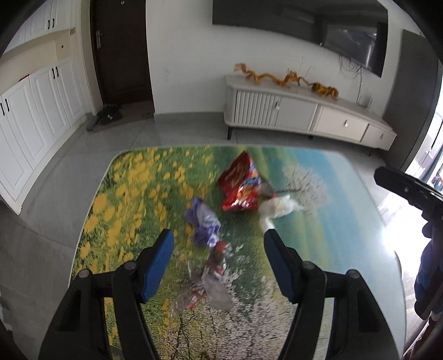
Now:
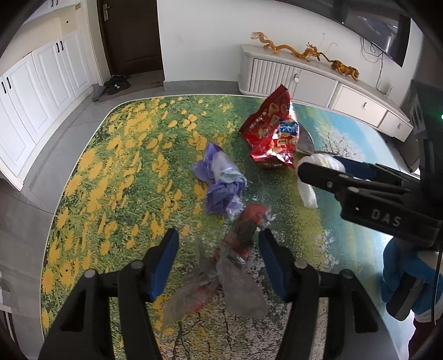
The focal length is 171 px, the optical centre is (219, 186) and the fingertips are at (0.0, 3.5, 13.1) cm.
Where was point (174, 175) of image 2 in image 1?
[171, 219]
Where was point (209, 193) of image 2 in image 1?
[195, 233]
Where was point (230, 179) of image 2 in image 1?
[208, 224]
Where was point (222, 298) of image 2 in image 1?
[208, 300]
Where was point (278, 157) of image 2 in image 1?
[244, 204]
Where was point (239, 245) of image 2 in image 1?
[216, 265]
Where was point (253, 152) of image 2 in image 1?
[225, 201]
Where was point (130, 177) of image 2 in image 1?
[139, 220]
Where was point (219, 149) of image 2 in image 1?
[201, 201]
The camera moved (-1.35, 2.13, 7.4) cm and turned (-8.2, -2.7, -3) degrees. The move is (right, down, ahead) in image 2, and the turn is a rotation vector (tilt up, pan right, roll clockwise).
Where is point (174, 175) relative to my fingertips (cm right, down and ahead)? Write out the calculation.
Match in image 1: (171, 219)
Lens distortion: too large to triangulate
Estimated depth ≈ 17.2 cm
Right of the camera = (x − centre x) × depth ÷ focal length = (174 − 219) × 17.2 ÷ 171 = -4.5 cm
Down from the camera = (y − centre y) × depth ÷ focal length = (175 − 186) × 17.2 ÷ 171 = -1.1 cm
From the fingertips = (right, down, depth) − fingertips = (-4.5, -1.1, 17.2) − (0.0, 3.5, 13.1) = (-4.5, -4.6, 4.1) cm
Between the fingers? no
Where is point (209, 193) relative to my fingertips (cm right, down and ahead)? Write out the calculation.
Match in image 1: (195, 233)
Lens distortion: too large to triangulate
Estimated depth ≈ 13.3 cm
Right of the camera = (x − centre x) × depth ÷ focal length = (209 − 219) × 13.3 ÷ 171 = -0.8 cm
Down from the camera = (y − centre y) × depth ÷ focal length = (193 − 186) × 13.3 ÷ 171 = 0.5 cm
From the fingertips = (right, down, depth) − fingertips = (-0.8, 0.5, 13.3) − (0.0, 3.5, 13.1) = (-0.8, -3.0, 0.2) cm
Between the fingers? no
